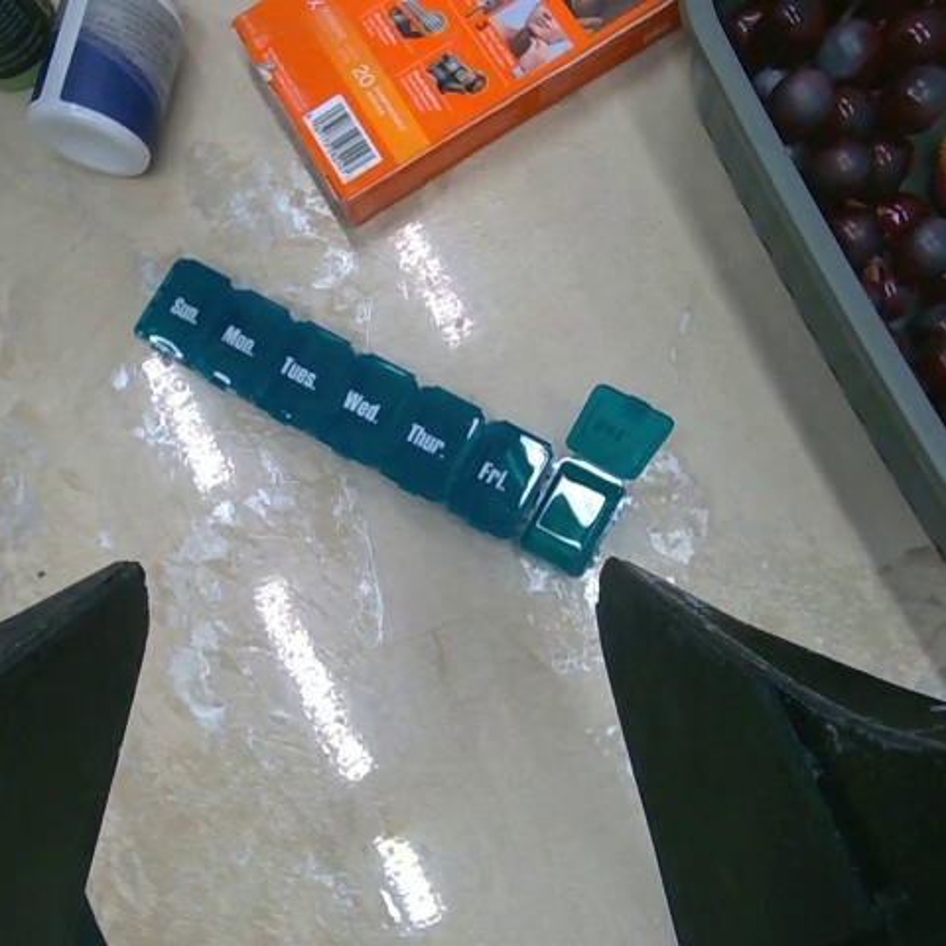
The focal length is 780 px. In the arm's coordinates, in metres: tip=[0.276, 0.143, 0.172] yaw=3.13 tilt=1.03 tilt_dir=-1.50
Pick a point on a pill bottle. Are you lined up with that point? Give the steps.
Pill bottle: pixel (101, 93)
Spot straight below the gripper: (431, 591)
Error right in the image ≈ -0.124 m
Error up in the image ≈ 0.196 m
Image right, in the arm's axes = (cos(yaw), sin(yaw)) = (cos(3.13), sin(3.13)) = (-1.000, 0.012)
Image up, in the arm's axes = (-sin(yaw), cos(yaw)) = (-0.012, -1.000)
Move = error right × image right + error up × image up = -0.124 × (-1.000, 0.012) + 0.196 × (-0.012, -1.000) = (0.122, -0.197) m
Target = tip + move = (0.276, 0.143) + (0.122, -0.197) = (0.398, -0.054) m
Length of the move = √(0.122² + (-0.197)²) = 0.232 m
Lined up (within 0.02 m)? 0.232 ≥ 0.02, so no
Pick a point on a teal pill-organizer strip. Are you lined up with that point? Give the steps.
Teal pill-organizer strip: pixel (365, 405)
Spot straight below the gripper: (431, 591)
Error right in the image ≈ -0.023 m
Error up in the image ≈ 0.070 m
Image right, in the arm's axes = (cos(yaw), sin(yaw)) = (cos(3.13), sin(3.13)) = (-1.000, 0.012)
Image up, in the arm's axes = (-sin(yaw), cos(yaw)) = (-0.012, -1.000)
Move = error right × image right + error up × image up = -0.023 × (-1.000, 0.012) + 0.070 × (-0.012, -1.000) = (0.022, -0.070) m
Target = tip + move = (0.276, 0.143) + (0.022, -0.070) = (0.298, 0.073) m
Length of the move = √(0.022² + (-0.070)²) = 0.073 m
Lined up (within 0.02 m)? 0.073 ≥ 0.02, so no
